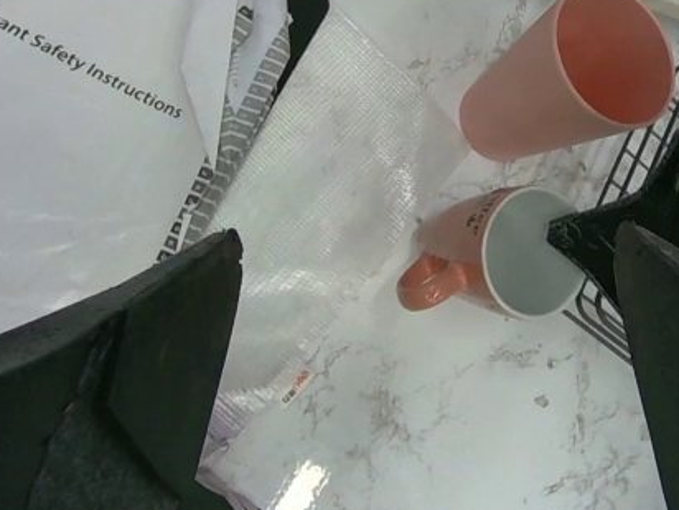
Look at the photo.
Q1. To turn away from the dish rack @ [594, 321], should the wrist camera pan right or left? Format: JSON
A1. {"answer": "left"}

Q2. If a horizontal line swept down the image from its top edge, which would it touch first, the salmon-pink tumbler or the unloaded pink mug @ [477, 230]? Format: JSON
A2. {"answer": "the salmon-pink tumbler"}

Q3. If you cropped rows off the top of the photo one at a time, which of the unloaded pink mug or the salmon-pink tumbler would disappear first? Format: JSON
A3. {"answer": "the salmon-pink tumbler"}

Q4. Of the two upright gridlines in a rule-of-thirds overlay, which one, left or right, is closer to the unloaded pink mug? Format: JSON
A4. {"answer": "right"}

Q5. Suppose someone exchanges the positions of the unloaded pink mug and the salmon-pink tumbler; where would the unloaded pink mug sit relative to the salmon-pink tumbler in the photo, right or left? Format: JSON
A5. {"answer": "right"}

